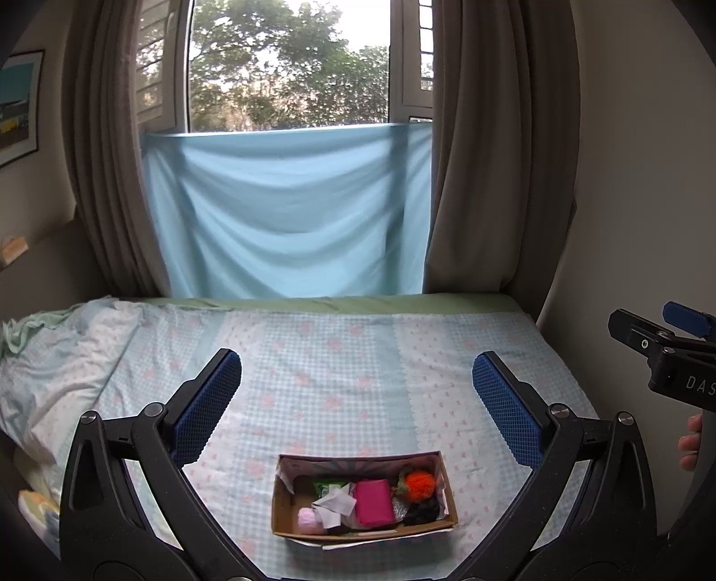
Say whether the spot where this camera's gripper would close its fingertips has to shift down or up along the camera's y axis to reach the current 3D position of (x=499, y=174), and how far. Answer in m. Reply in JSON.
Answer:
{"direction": "up", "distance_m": 0.361}

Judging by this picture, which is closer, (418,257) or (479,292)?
(479,292)

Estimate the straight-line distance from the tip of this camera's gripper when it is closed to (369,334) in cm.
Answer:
75.2

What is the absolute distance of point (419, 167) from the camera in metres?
1.026

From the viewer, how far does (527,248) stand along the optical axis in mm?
951

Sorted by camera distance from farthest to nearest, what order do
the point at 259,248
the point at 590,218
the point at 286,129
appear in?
1. the point at 259,248
2. the point at 286,129
3. the point at 590,218

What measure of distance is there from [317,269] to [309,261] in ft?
0.173

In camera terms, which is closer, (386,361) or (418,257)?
(386,361)

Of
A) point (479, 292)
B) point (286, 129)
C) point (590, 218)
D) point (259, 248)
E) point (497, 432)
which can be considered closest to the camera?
point (497, 432)

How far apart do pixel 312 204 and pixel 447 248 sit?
1.820 feet

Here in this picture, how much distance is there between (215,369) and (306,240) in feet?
3.552

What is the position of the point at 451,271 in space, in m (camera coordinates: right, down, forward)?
(0.358, -0.005, 1.028)

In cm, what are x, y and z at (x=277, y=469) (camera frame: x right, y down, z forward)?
(-15.1, 36.6, 40.1)

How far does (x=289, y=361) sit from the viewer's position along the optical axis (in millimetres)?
765

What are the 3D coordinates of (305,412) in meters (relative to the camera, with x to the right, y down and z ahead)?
(-0.134, 0.350, 0.622)

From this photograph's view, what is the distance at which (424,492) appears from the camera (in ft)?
1.290

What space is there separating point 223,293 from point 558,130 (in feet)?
5.363

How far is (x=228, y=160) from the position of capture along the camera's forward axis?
963 millimetres

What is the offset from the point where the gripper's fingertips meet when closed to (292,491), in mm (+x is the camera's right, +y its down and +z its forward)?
(-133, 403, 282)

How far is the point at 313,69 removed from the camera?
846 mm

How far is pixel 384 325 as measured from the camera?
899mm

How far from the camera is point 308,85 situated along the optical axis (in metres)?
0.878

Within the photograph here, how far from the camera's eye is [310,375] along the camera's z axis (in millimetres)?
727

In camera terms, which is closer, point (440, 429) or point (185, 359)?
point (440, 429)

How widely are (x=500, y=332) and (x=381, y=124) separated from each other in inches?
34.59

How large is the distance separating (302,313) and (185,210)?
2.373ft

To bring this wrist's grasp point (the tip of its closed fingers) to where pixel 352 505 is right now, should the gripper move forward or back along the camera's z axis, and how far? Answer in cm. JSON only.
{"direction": "forward", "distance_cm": 24.4}
